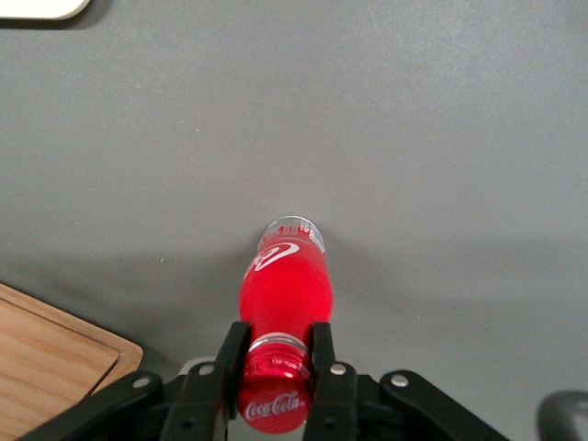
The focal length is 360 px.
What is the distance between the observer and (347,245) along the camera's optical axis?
0.300 metres

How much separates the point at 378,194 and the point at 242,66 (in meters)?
0.146

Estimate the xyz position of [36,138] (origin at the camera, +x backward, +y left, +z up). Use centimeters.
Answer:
(-27.3, 20.4, 6.4)

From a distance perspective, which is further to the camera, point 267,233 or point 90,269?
point 90,269

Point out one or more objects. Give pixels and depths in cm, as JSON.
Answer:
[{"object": "coke bottle", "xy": [284, 291], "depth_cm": 16.2}, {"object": "grey table", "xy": [440, 137], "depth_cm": 28.2}]

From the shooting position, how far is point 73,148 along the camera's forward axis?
0.902ft

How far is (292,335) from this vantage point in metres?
0.133

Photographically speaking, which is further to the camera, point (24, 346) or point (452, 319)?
point (452, 319)

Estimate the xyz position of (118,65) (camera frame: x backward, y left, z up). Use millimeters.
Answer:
(-263, 134, 116)

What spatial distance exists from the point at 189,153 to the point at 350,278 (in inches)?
6.64

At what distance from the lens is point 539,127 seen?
0.283 meters

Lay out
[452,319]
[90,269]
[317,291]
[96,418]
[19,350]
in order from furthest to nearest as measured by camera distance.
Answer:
[452,319] > [90,269] > [19,350] > [317,291] > [96,418]

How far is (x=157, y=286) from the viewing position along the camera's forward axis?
30.2cm

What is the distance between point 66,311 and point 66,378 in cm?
8.1

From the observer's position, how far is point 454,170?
0.288 metres

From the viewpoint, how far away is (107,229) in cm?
29.0

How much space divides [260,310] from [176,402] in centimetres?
6.8

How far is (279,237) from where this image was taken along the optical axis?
0.228m
